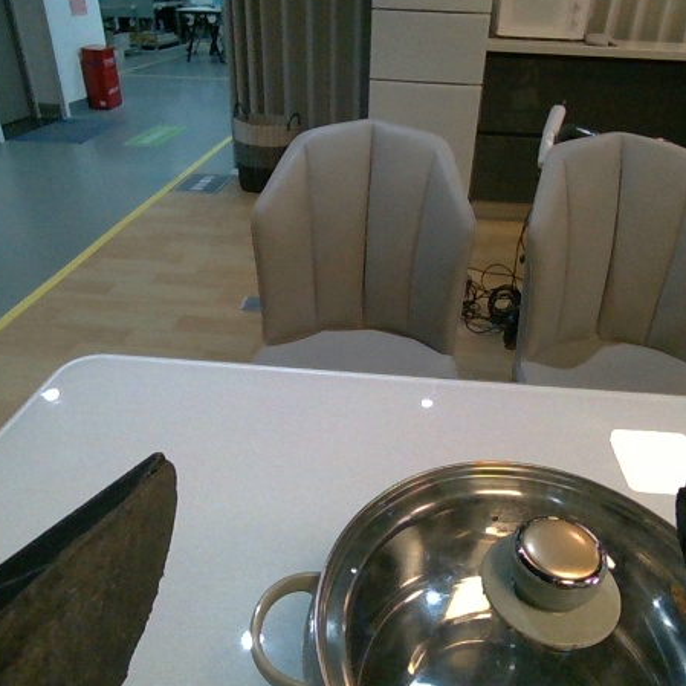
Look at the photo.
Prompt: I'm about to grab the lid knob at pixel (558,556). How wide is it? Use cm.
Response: 4.6 cm

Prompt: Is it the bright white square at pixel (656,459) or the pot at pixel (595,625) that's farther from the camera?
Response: The bright white square

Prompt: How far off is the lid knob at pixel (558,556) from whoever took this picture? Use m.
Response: 0.302 m

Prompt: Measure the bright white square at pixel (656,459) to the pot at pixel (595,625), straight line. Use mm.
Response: 434 mm

